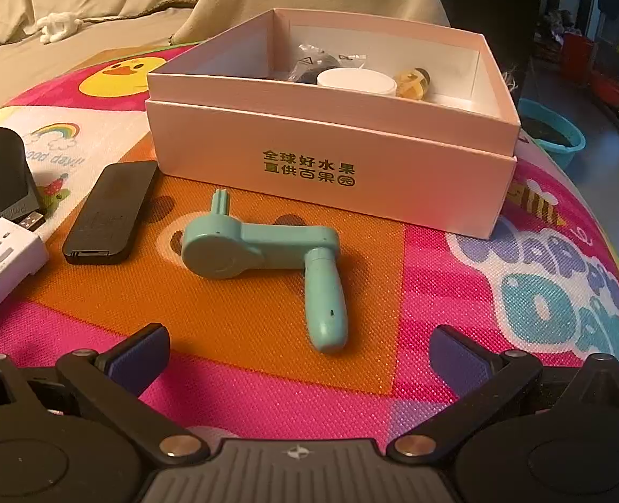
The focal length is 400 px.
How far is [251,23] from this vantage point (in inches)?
11.34

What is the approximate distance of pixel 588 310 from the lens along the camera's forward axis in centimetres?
17.4

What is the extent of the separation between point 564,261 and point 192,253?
0.198m

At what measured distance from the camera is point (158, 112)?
0.667 feet

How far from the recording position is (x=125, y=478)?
0.146ft

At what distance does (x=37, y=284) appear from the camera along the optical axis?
0.559ft

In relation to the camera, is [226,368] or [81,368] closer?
[81,368]

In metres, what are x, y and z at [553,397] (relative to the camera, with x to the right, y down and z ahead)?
(0.055, 0.033, 0.073)

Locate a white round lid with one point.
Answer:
(357, 81)

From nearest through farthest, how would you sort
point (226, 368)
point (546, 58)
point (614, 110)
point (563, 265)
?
point (226, 368)
point (563, 265)
point (614, 110)
point (546, 58)

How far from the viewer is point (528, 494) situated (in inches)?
1.64

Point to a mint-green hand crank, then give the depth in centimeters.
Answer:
(263, 251), 17.0 centimeters

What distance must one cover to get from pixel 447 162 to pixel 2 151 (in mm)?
263

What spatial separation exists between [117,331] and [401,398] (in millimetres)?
119

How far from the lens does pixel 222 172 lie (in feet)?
0.723

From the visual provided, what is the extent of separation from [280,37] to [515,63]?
0.855 m

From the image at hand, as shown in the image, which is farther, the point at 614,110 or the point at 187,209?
the point at 614,110

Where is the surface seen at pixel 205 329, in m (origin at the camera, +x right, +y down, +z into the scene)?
(-0.043, 0.032, 0.159)

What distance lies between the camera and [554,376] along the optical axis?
77 mm
